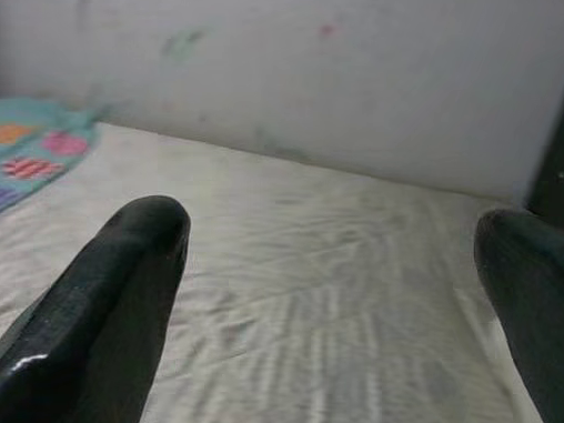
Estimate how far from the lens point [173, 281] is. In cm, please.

The range from the camera to point [173, 281] is 9.4 cm.

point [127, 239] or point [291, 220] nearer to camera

In the depth comparison of point [127, 239] and point [291, 220], the closer one is point [127, 239].

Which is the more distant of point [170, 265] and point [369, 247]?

Between point [170, 265] and point [369, 247], the one lying at greater depth is point [369, 247].

